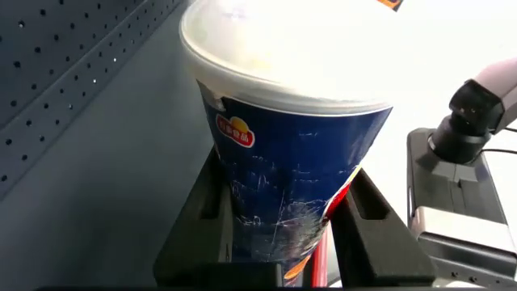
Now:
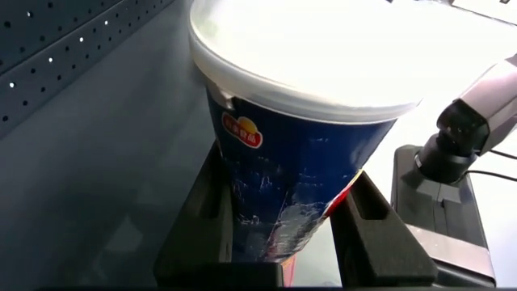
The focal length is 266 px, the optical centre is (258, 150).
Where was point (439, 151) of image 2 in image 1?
[452, 132]
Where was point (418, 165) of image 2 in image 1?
[432, 147]
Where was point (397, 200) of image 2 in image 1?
[413, 183]
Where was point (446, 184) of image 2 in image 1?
[461, 165]
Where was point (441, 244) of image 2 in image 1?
[459, 224]
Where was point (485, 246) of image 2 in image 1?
[505, 223]
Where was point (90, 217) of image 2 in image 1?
[134, 223]
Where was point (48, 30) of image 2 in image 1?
[72, 49]
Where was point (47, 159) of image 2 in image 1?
[86, 172]
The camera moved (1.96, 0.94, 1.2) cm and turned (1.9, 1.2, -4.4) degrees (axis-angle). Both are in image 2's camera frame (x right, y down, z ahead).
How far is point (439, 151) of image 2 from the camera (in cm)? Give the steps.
In image 1: (452, 132)
Lens distortion: small
Corrected for the turn = (452, 132) rotated by (-1.9, -1.2, 4.4) degrees = (444, 156)
Parallax in x = 444 − 439 = 5 px, too small to triangulate
Depth by eye ≈ 48.9 cm
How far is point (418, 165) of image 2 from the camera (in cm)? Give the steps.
In image 1: (432, 147)
Lens distortion: small
Corrected for the turn = (432, 147) rotated by (-1.9, -1.2, 4.4) degrees = (424, 169)
Parallax in x = 424 − 418 = 6 px, too small to triangulate
Depth by eye ≈ 53.5 cm
